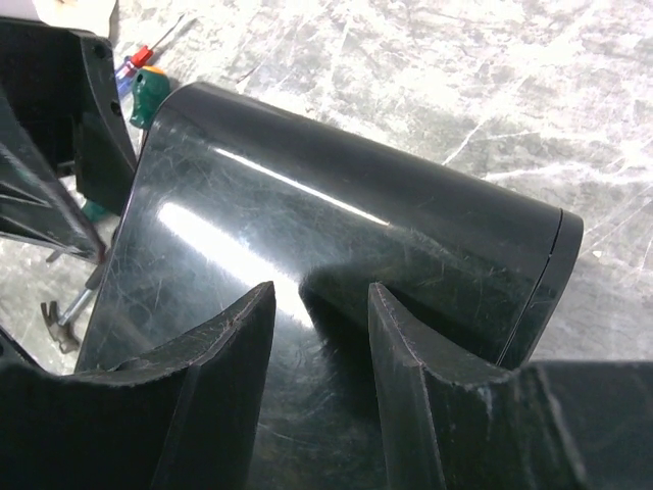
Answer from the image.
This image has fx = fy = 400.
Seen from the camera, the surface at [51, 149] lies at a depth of 0.246 m.
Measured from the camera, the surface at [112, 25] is 0.441 m away.
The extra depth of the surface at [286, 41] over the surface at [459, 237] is 0.221 m.
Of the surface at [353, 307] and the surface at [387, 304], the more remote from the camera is the surface at [353, 307].
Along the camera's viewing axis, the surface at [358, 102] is 0.344 m out.
